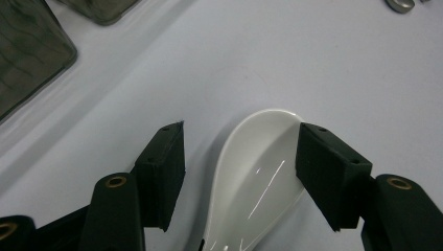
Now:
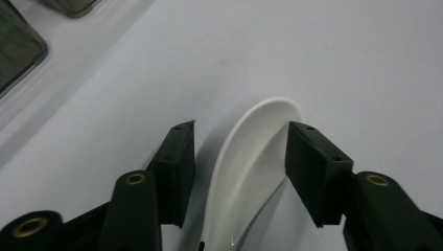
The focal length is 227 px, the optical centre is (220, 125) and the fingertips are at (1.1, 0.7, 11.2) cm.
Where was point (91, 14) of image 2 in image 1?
[120, 22]
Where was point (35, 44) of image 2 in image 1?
[66, 49]
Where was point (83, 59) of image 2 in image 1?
[110, 66]
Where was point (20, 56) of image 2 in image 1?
[51, 60]
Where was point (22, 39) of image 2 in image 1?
[54, 43]
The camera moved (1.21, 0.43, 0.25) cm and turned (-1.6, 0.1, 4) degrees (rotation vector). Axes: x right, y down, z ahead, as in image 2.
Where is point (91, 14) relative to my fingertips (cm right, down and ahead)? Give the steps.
Same point in image 1: (120, 22)
Lens distortion: small
Corrected for the turn = (120, 22) rotated by (1.6, -0.1, -4) degrees = (111, 22)
Parallax in x = 111 - 91 = 20 px
Pixels from centre = 111 - 220 = -109 px
Depth = (focal length * move right - pixels from centre * move ahead) / parallax = (227 * 1.21 - (-109) * 0.25) / 20 = (274.67 - (-27.25)) / 20 = 301.92 / 20 = 15.1 cm
Right of the camera: about -8.7 cm
Down from the camera: about -7.5 cm
From the fingertips = (right, down, depth) - fingertips = (-8.7, -7.5, 15.1) - (1.1, 0.7, 11.2) = (-9.8, -8.2, 3.9) cm
Between the fingers? no
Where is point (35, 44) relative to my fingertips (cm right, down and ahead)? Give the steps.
Same point in image 1: (66, 49)
Lens distortion: small
Corrected for the turn = (66, 49) rotated by (1.6, -0.1, -4) degrees = (59, 53)
Parallax in x = 59 - 35 = 24 px
Pixels from centre = 59 - 220 = -161 px
Depth = (focal length * move right - pixels from centre * move ahead) / parallax = (227 * 1.21 - (-161) * 0.25) / 24 = (274.67 - (-40.25)) / 24 = 314.92 / 24 = 13.1 cm
Right of the camera = (x - centre x) * depth / focal length = (35 - 220) * 13.1 / 227 = -10.7 cm
Down from the camera = (y - centre y) * depth / focal length = (44 - 125) * 13.1 / 227 = -4.7 cm
From the fingertips = (right, down, depth) - fingertips = (-10.7, -4.7, 13.1) - (1.1, 0.7, 11.2) = (-11.8, -5.4, 1.9) cm
Between the fingers? no
